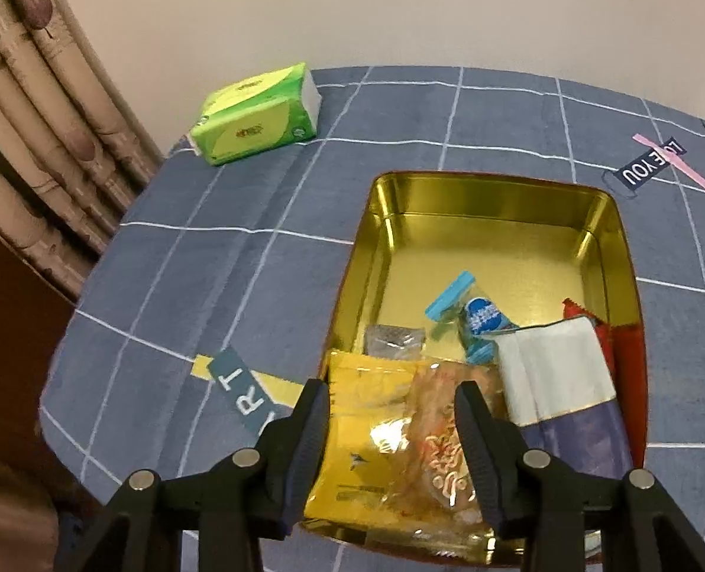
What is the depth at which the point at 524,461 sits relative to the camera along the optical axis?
0.069m

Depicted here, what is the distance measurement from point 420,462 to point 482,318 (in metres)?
0.098

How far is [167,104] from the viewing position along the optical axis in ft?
2.048

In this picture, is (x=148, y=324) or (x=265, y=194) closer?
(x=148, y=324)

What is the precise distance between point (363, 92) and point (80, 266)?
71.1cm

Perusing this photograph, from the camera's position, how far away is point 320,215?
12.21 inches

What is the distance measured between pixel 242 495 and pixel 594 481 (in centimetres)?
7.9

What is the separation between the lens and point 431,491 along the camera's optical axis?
0.135 metres

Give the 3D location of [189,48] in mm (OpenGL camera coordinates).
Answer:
(-296, 410, -490)

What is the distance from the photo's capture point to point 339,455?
0.164 m

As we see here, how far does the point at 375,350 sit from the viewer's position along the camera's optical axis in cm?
20.8

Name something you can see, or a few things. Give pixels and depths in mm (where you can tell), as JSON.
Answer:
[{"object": "clear orange snack bag", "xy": [438, 451]}, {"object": "gold tin box", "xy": [491, 214], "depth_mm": 261}, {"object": "green tissue pack", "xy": [257, 114], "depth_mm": 341}, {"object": "blue-capped sweet", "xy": [473, 318], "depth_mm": 204}, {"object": "yellow packet", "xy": [361, 439], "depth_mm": 166}, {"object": "red packet", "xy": [603, 334]}]

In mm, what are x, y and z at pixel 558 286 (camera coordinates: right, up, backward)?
(144, 0, -227)

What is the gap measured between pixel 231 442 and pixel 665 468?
293mm

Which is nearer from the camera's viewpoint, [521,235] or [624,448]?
[624,448]

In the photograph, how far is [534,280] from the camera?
9.20 inches

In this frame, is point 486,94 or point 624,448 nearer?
point 624,448

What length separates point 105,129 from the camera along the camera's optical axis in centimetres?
62.8
